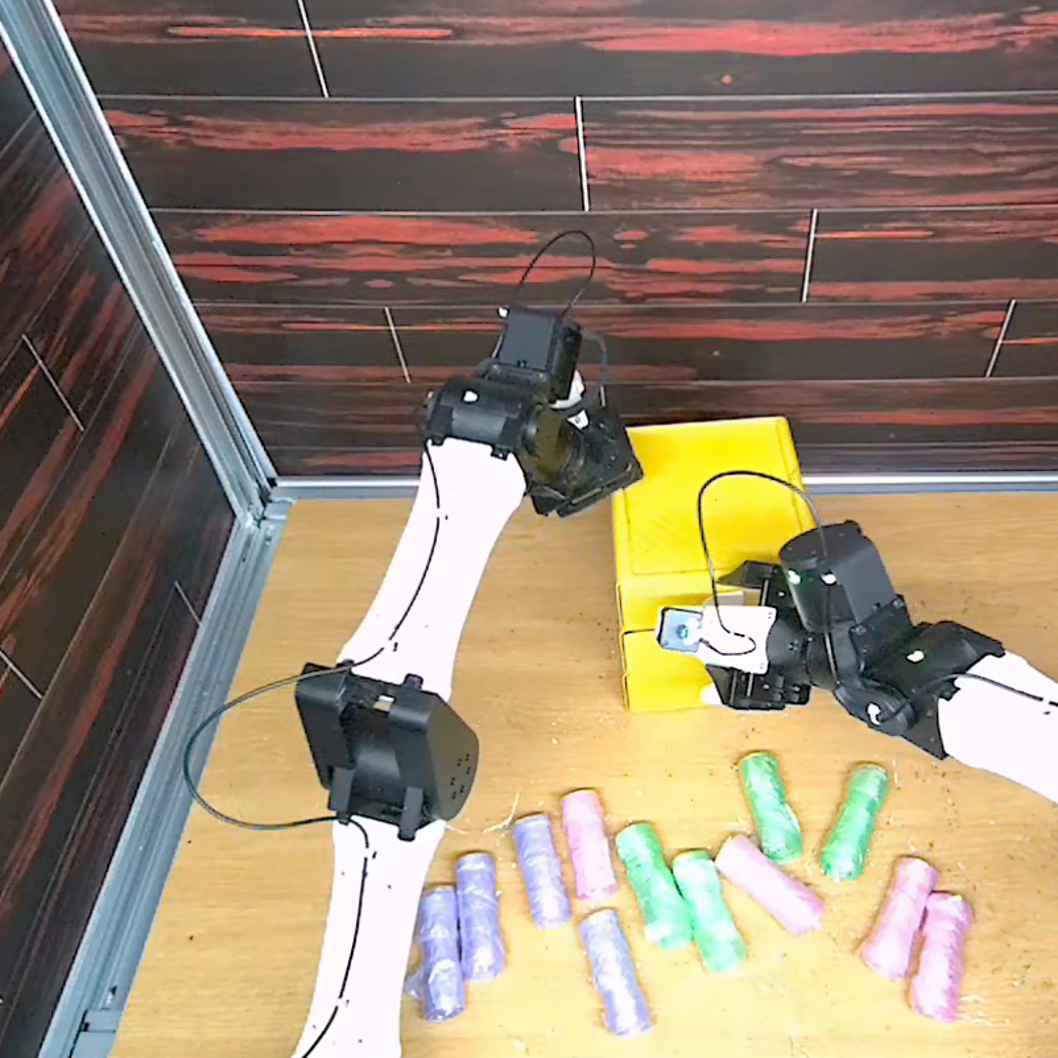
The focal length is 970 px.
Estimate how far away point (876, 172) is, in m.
0.924
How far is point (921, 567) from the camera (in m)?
1.155
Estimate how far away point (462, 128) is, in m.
0.896
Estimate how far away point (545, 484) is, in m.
0.805
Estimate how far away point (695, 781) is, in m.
0.975
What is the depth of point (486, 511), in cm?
66.1
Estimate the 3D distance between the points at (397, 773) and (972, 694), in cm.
37.3
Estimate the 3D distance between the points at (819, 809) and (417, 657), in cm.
49.3
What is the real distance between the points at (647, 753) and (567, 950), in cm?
21.3
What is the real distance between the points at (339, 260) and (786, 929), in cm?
79.6
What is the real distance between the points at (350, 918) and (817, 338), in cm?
74.6
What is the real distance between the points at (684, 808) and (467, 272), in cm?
59.4
